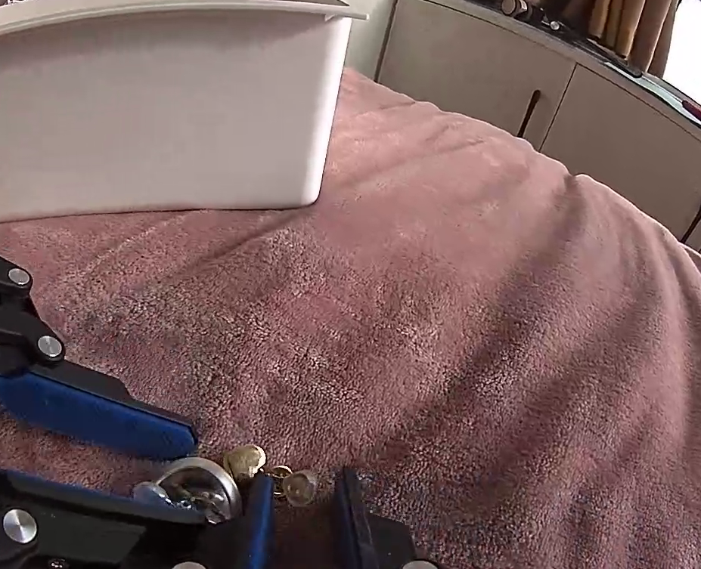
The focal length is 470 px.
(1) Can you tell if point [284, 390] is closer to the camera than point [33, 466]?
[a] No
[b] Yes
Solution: a
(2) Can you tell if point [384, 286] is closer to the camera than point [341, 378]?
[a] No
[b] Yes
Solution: a
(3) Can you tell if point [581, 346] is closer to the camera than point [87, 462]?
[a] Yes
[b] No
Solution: b
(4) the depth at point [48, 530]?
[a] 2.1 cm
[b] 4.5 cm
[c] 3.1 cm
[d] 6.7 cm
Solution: d
